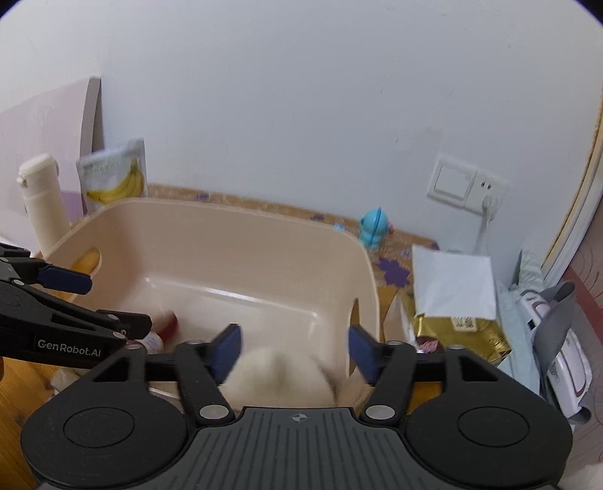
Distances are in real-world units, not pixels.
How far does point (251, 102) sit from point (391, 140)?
27.2cm

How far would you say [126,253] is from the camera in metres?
0.313

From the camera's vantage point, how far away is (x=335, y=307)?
0.308 meters

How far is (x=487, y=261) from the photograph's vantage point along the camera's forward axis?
0.992 ft

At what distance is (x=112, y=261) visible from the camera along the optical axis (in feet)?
0.958

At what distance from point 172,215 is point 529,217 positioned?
0.699 metres

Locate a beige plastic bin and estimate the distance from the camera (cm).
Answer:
(225, 211), 29.0 cm

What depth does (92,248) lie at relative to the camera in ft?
0.837

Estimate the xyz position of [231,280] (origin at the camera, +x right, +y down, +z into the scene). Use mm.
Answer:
(-84, 19, 338)

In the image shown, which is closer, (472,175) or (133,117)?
(472,175)

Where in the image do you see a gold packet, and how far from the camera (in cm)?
(460,332), 25.6 cm

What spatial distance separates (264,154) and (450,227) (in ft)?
1.376

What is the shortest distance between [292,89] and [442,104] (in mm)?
278

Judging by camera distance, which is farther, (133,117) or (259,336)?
(133,117)

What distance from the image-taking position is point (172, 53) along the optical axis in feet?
1.350

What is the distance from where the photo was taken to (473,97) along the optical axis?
377mm

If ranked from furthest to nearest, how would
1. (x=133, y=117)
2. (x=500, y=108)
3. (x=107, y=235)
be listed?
(x=133, y=117) → (x=500, y=108) → (x=107, y=235)

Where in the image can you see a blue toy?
(373, 228)

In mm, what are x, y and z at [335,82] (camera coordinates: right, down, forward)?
(63, -324, 422)

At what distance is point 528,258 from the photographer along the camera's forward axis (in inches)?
20.25

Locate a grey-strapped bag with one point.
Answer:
(558, 339)
